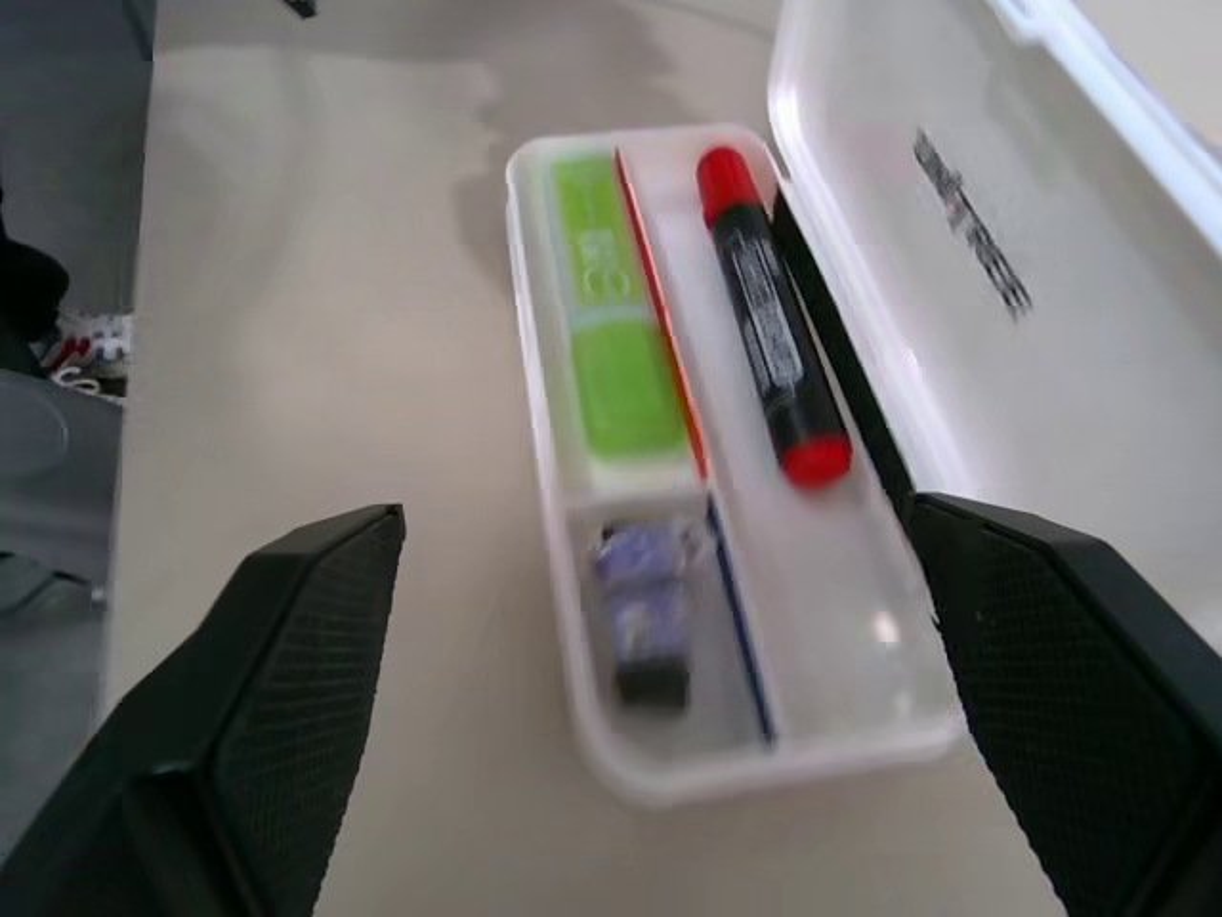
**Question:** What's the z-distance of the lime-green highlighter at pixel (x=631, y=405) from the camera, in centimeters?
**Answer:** Close to 18 cm.

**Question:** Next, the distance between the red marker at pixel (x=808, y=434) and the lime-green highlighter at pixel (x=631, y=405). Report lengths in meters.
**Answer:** They're about 0.04 m apart.

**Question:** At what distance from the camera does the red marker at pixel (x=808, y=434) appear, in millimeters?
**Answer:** It's roughly 175 mm from the lens.

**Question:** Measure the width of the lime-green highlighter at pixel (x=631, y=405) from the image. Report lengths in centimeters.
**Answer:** I'd put it at 2 cm.

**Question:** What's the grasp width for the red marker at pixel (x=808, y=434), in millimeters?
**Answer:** Looks like 16 mm.

